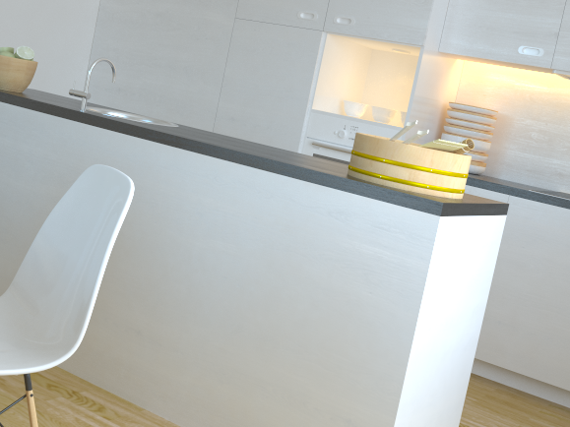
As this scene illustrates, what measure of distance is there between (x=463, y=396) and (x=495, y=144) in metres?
2.12

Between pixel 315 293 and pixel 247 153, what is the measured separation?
51 cm

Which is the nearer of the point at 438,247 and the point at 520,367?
the point at 438,247

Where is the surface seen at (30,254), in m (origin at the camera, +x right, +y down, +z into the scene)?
(-0.65, 0.10, 2.22)

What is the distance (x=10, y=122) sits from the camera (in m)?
3.41

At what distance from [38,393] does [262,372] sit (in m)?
0.80

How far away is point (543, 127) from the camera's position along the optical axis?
185 inches

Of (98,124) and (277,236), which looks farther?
(98,124)

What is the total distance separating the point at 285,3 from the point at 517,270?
6.36 ft

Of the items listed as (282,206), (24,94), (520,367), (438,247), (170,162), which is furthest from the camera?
(520,367)

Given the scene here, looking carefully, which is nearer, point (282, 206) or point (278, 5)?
point (282, 206)

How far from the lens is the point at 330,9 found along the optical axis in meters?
4.70

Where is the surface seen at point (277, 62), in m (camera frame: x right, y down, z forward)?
(-0.04, -0.85, 4.88)

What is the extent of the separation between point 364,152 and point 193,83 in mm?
2669

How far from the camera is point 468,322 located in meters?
2.90

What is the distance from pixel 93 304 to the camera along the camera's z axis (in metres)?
1.93

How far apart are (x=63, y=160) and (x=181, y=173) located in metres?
0.57

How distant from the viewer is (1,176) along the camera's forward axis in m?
3.44

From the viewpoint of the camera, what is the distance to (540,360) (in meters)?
4.13

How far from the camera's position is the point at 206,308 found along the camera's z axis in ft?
9.54

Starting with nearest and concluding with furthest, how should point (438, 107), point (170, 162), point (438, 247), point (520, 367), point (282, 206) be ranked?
1. point (438, 247)
2. point (282, 206)
3. point (170, 162)
4. point (520, 367)
5. point (438, 107)

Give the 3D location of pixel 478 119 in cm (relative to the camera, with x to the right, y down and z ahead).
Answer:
(103, -50, 462)

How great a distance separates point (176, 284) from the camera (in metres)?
2.97
